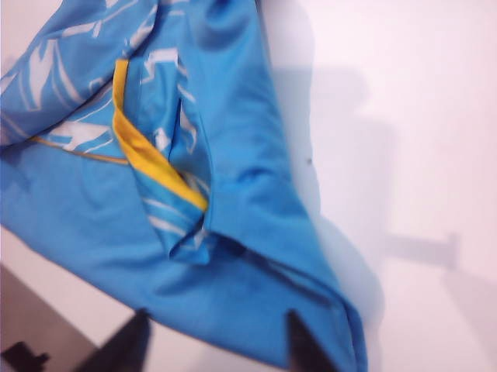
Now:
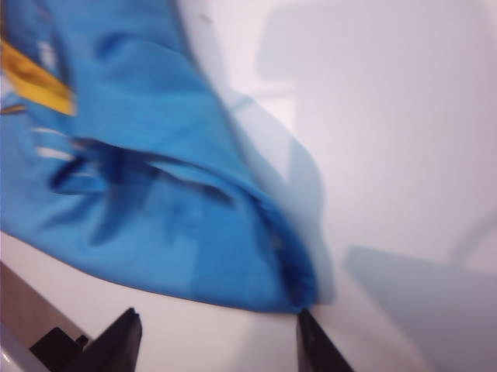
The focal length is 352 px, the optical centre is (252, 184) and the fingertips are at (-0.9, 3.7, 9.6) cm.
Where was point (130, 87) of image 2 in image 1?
[264, 210]
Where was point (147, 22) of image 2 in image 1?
[278, 162]
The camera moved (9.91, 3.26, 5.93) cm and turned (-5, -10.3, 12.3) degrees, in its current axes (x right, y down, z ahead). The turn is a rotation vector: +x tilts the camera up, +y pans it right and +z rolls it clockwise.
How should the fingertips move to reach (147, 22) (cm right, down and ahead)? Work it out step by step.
In image 1: (278, 162)
Lens distortion: small
With the camera's turn undone = (278, 162) rotated by (5, 10.3, -12.3) degrees = (334, 118)
Shift in x = 334 - 147 = 187 px
Pixels from centre = 334 - 252 = 82 px
Depth = (focal length × move right - pixels from centre × move ahead) / shift = (352 × 9.91 - 82 × 5.93) / 187 = (3488.32 - 486.26) / 187 = 3002.06 / 187 = 16.1 cm
Right of the camera = (x - centre x) × depth / focal length = (147 - 252) × 16.1 / 352 = -4.8 cm
Down from the camera = (y - centre y) × depth / focal length = (22 - 184) × 16.1 / 352 = -7.4 cm
From the fingertips = (right, down, depth) - fingertips = (-4.8, -7.4, 16.1) - (-0.9, 3.7, 9.6) = (-3.9, -11.1, 6.5) cm
Would closing now pinch that exact spot? no
